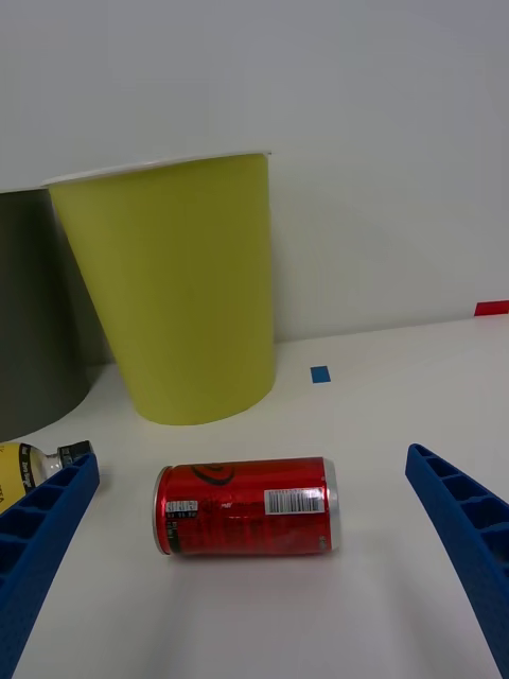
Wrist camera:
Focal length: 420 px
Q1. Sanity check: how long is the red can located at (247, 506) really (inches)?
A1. 4.1 in

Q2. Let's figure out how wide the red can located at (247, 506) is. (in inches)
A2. 2.1 in

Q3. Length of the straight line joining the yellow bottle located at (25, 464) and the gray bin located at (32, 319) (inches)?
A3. 6.6 in

